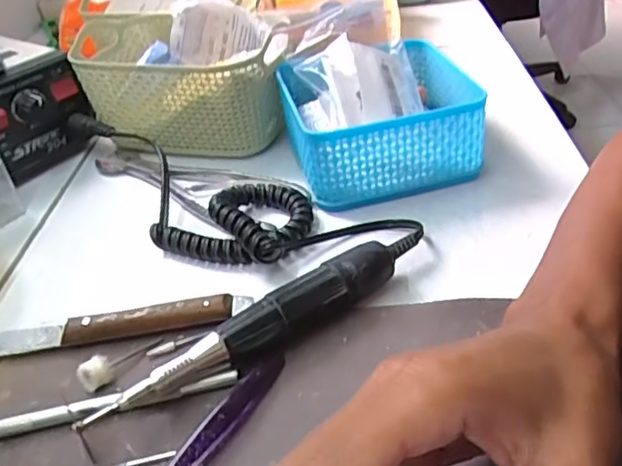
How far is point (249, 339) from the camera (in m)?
0.303
